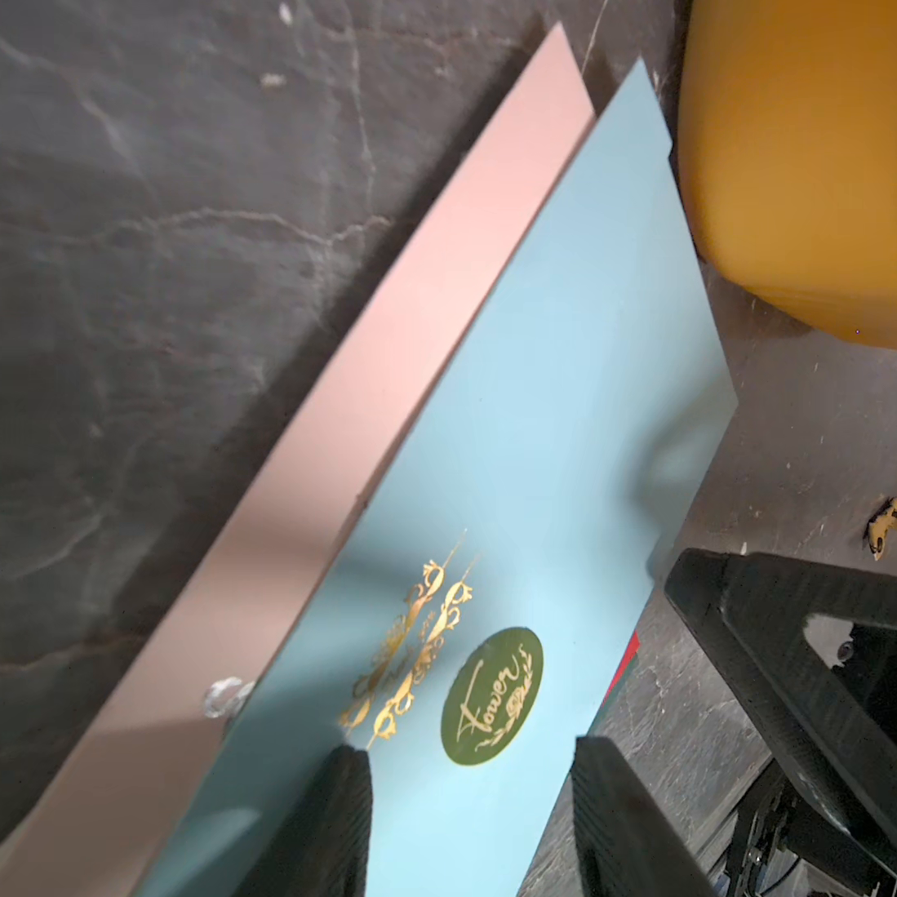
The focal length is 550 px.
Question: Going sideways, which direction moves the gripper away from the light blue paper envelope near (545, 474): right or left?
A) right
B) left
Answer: B

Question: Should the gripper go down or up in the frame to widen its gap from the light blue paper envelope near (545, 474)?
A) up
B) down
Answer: B

